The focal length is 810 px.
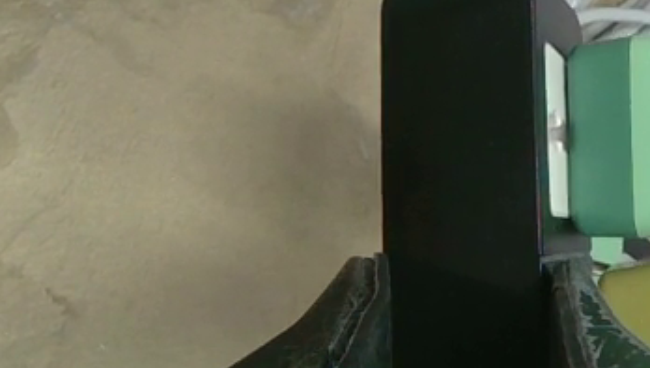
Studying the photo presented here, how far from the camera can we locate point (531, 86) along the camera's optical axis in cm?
14.2

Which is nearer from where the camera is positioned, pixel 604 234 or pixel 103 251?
pixel 604 234

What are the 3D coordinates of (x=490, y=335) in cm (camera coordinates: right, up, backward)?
(2.1, -1.9, -10.2)

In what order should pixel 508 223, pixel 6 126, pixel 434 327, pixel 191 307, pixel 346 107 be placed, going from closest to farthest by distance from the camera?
pixel 434 327
pixel 508 223
pixel 6 126
pixel 191 307
pixel 346 107

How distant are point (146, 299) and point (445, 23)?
153 mm

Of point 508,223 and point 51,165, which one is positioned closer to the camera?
point 508,223

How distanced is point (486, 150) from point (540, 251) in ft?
0.07

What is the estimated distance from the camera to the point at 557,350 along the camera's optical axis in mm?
101

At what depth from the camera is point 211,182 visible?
0.28 meters

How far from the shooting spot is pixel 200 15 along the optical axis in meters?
0.28

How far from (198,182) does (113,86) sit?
0.04m

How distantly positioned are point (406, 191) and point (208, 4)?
0.513 ft

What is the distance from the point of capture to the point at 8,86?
24.6 cm

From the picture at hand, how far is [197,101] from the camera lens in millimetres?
278

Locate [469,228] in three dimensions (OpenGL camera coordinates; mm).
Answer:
(26, -8, -143)

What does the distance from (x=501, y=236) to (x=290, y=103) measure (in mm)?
167

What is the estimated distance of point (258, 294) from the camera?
11.31 inches

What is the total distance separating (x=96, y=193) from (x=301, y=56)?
8.7 cm

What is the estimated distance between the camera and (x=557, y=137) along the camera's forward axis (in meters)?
0.15

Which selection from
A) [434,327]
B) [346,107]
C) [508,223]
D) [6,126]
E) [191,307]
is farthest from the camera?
[346,107]

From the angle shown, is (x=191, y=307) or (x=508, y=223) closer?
(x=508, y=223)

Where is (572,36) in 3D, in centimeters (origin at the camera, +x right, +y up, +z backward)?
(5.3, 3.2, -16.5)

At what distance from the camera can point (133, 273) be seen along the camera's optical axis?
0.26m
